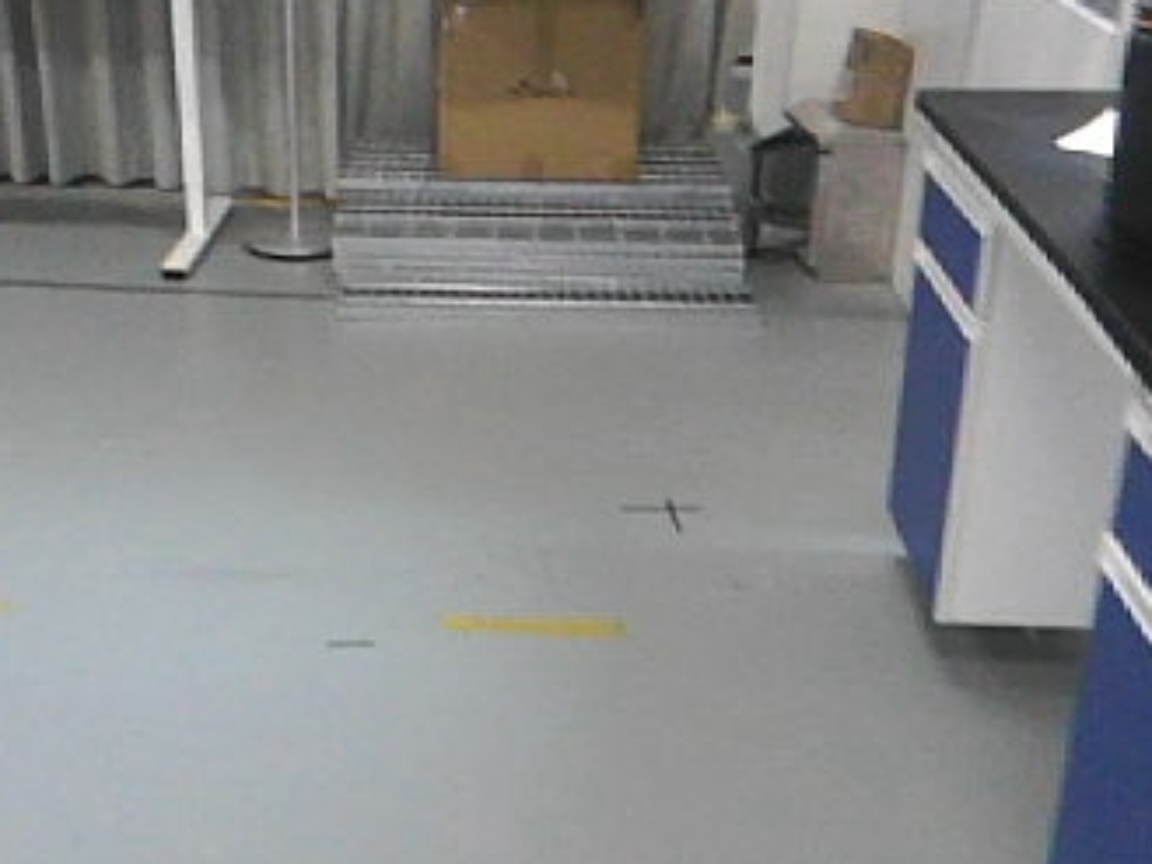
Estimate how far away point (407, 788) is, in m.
2.275
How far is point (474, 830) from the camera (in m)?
2.223
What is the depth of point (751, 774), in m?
2.282
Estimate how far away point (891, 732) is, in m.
2.420
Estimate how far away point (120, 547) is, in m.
2.913
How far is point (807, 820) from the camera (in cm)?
219.2
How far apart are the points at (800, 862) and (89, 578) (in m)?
1.276
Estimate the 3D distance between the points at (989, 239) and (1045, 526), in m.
0.474
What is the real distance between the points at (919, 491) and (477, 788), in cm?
78.3
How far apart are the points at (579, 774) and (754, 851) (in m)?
0.286
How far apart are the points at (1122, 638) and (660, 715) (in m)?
0.876
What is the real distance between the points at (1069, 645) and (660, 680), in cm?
78.9
